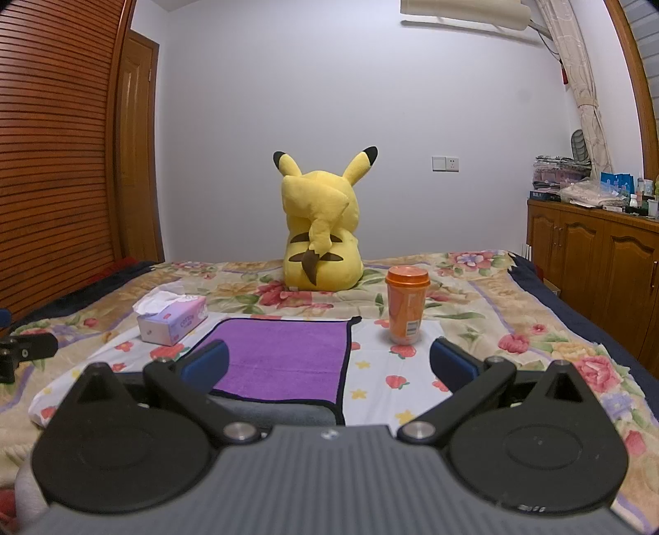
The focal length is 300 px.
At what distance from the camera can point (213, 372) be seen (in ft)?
0.36

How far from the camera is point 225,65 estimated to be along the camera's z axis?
1665 millimetres

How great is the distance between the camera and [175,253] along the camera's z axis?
6.760 ft

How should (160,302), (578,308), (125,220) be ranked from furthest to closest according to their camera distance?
(578,308), (125,220), (160,302)

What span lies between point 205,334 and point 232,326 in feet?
0.21

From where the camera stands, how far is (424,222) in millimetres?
1830

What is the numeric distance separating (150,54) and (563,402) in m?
2.62

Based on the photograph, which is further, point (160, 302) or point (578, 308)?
point (578, 308)

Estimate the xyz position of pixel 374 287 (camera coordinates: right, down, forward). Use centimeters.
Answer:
(12.9, 5.2, 89.6)

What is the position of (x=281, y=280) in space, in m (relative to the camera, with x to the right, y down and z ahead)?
(-0.165, 0.036, 1.023)

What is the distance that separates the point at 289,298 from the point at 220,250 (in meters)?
1.36

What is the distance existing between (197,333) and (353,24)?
6.660 ft

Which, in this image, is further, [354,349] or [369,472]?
[354,349]

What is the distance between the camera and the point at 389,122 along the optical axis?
169.4 centimetres

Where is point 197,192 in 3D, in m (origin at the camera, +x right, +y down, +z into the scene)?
(-0.917, -0.532, 1.922)

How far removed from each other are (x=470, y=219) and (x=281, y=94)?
1.45 m

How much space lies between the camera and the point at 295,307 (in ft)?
2.54

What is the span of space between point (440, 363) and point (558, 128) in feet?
7.56

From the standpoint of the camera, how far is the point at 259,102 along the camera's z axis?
5.659 ft

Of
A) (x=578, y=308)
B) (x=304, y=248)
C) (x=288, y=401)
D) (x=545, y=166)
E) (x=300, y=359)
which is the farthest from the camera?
(x=545, y=166)

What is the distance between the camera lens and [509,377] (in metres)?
0.07

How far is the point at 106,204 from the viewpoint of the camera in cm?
91.5

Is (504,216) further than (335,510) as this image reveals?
Yes
